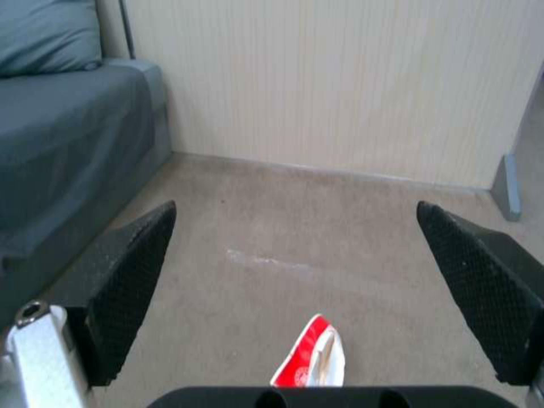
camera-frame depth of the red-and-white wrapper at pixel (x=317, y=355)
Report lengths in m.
Maybe 0.494 meters.
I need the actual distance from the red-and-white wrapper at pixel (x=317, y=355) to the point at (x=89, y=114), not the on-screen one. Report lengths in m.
Around 0.708 meters.
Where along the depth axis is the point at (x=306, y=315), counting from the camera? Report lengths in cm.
The point at (x=306, y=315) sits about 63.3 centimeters away.
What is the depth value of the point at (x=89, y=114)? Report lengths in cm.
That's 71.2 centimeters.
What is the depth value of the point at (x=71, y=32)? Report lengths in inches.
That's 33.9 inches.
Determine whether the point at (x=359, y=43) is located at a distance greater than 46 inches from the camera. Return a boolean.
False
